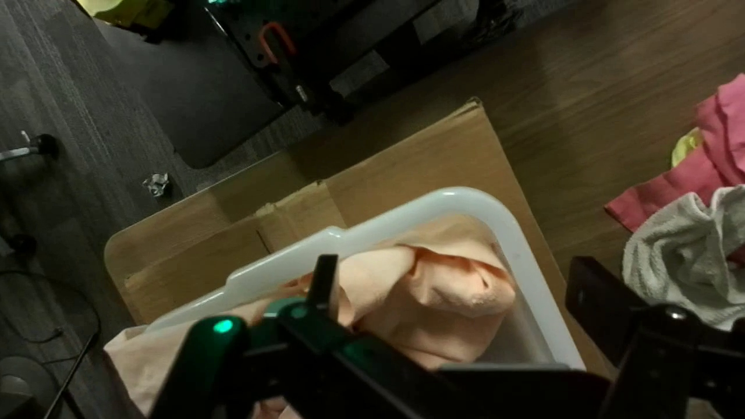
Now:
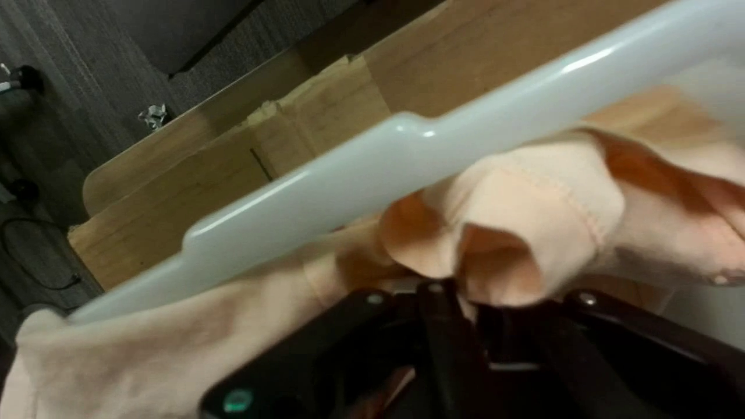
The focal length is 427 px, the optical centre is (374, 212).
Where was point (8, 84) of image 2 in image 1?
[27, 149]
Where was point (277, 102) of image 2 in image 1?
[274, 204]
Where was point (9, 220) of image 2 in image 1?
[2, 273]
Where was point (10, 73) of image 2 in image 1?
[29, 140]
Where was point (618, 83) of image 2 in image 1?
[412, 220]
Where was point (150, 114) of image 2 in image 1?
[153, 181]
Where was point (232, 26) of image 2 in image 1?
[245, 140]
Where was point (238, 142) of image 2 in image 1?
[249, 226]
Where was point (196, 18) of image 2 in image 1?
[220, 134]
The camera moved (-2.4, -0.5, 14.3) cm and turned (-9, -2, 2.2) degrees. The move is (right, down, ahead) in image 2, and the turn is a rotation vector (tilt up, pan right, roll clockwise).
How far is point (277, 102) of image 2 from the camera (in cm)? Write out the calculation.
Same point in image 1: (274, 204)
Lens distortion: small
Corrected for the turn = (274, 204) rotated by (9, 2, -2.2) degrees = (287, 140)
Disparity in y = 140 − 102 = 38 px
Pixels from centre = 140 − 212 = -72 px
Depth = (focal length × move down − pixels from centre × move ahead) ÷ disparity = (427 × (-0.5) − (-72) × 14.3) ÷ 38 = (-213.5 − (-1029.6)) ÷ 38 = 816.1 ÷ 38 = 21.5 cm
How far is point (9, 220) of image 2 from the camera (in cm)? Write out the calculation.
Same point in image 1: (2, 273)
Lens distortion: small
Corrected for the turn = (2, 273) rotated by (9, 2, -2.2) degrees = (33, 218)
Disparity in x = 33 − 9 = 24 px
Pixels from centre = 33 − 374 = -341 px
Depth = (focal length × move right − pixels from centre × move ahead) ÷ disparity = (427 × (-2.4) − (-341) × 14.3) ÷ 24 = (-1024.8 − (-4876.3)) ÷ 24 = 3851.5 ÷ 24 = 160.5 cm
